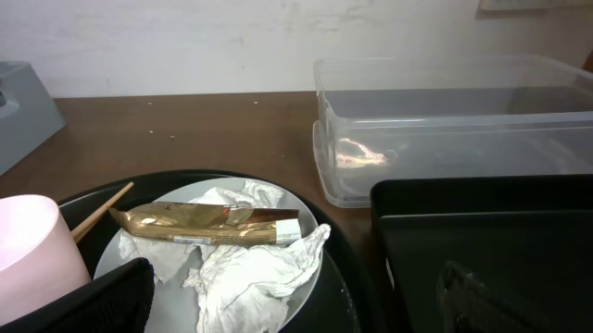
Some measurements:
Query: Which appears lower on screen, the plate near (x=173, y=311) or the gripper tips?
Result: the plate near (x=173, y=311)
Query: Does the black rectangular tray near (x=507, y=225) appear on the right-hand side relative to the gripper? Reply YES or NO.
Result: YES
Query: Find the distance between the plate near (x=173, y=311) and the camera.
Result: ~23.0 centimetres
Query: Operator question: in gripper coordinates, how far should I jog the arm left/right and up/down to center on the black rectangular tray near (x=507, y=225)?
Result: right: 20.9 centimetres, down: 10.4 centimetres
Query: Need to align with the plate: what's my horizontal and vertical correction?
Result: left: 9.3 centimetres, down: 12.6 centimetres
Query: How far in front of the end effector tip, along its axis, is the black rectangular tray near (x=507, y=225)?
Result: ~17.3 centimetres
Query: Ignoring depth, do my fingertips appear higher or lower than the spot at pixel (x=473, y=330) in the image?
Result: higher
